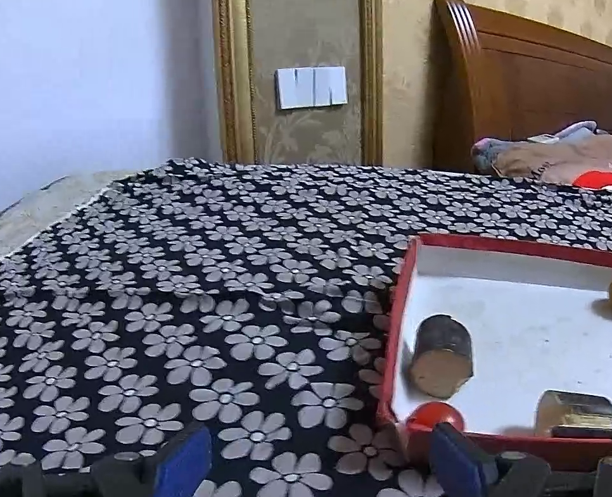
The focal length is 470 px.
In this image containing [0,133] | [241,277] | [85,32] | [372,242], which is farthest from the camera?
[85,32]

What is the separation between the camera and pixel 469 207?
20.76 inches

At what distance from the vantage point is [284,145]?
104.7 centimetres

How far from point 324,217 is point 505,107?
3.371 ft

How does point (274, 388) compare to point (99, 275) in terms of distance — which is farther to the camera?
point (99, 275)

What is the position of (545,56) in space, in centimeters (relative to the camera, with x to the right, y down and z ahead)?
(78.8, -67.7, 136.5)

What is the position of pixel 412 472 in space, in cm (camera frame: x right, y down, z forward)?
(5.0, 10.4, 20.1)

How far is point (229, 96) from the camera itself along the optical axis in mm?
931

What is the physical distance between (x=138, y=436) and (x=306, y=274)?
197mm

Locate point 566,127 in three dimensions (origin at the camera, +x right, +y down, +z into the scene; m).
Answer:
(0.897, -0.454, 1.451)

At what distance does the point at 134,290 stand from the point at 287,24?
79.2cm

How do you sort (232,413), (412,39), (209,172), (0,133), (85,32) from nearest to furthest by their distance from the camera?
1. (232,413)
2. (209,172)
3. (0,133)
4. (85,32)
5. (412,39)

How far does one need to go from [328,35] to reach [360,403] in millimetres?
956

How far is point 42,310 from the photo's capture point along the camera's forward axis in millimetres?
352

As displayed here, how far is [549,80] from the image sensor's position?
4.542 feet

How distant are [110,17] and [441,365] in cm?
93.4

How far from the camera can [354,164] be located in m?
1.160

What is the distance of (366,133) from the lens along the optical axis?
45.19 inches

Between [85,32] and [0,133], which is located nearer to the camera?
[0,133]

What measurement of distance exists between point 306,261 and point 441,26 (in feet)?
3.521

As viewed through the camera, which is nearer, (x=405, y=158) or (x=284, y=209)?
(x=284, y=209)

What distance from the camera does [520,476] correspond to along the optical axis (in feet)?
0.258

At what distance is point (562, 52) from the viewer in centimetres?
142.5
